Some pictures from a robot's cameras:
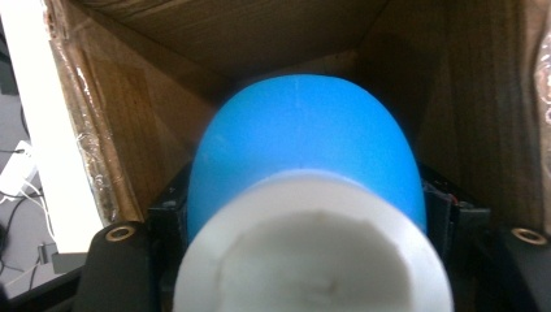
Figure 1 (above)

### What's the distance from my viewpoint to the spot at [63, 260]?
Approx. 11 inches.

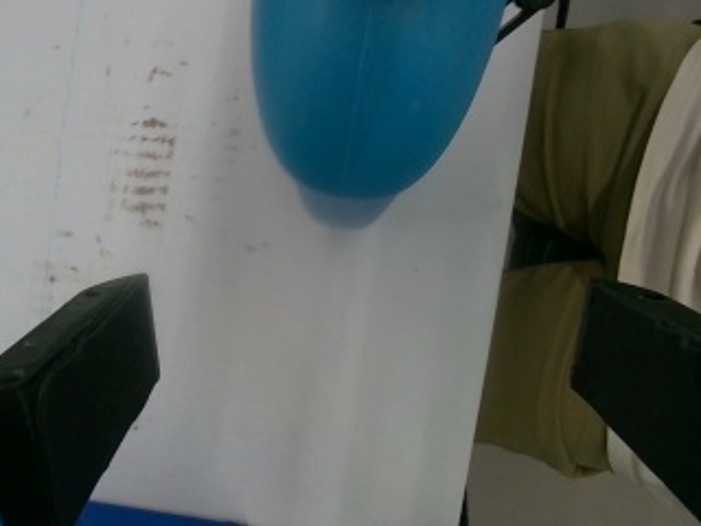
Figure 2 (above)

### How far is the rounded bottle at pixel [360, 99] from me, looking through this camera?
Approx. 4 inches.

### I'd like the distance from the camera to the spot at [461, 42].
Approx. 4 inches.

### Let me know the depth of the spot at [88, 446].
Approx. 3 inches.

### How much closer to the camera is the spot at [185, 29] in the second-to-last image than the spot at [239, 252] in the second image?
8 inches.

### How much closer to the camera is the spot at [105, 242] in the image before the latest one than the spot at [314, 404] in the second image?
10 inches.

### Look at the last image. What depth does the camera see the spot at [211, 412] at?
Approx. 12 inches.

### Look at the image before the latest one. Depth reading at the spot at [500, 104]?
Approx. 3 inches.

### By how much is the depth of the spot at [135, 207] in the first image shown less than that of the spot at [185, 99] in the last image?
9 inches.

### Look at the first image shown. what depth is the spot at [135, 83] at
Approx. 3 inches.

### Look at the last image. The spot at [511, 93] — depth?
Approx. 12 inches.

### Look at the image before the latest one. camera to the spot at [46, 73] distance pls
Approx. 10 inches.

